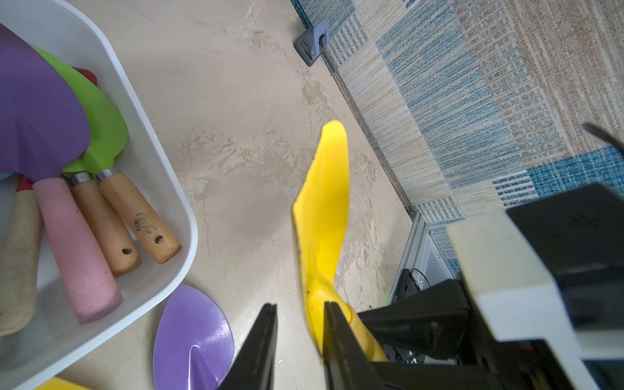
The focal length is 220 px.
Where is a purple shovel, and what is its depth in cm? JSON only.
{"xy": [193, 345], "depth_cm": 21.2}
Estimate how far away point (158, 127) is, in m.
0.25
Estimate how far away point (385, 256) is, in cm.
47.1
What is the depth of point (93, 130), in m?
0.19
